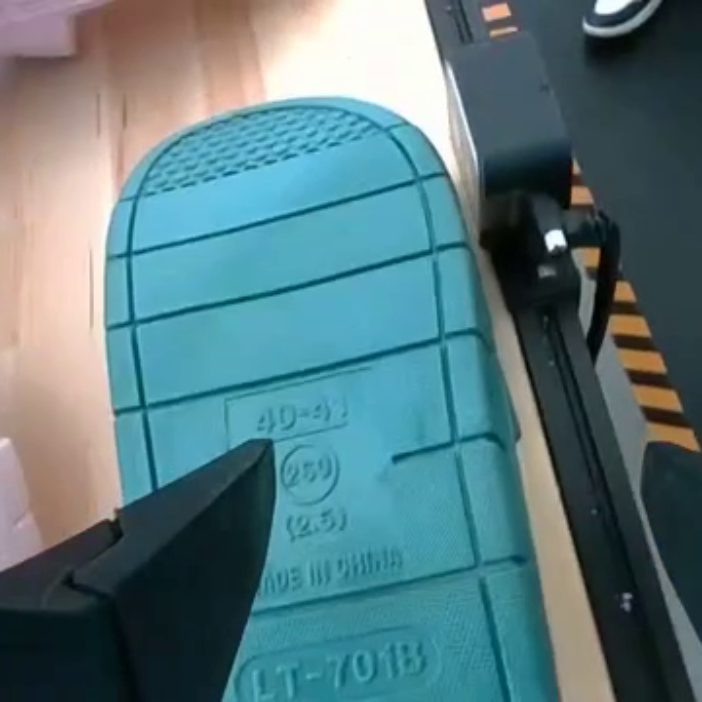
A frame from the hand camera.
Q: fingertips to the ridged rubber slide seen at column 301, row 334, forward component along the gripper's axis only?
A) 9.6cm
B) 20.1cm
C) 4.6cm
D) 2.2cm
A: C)
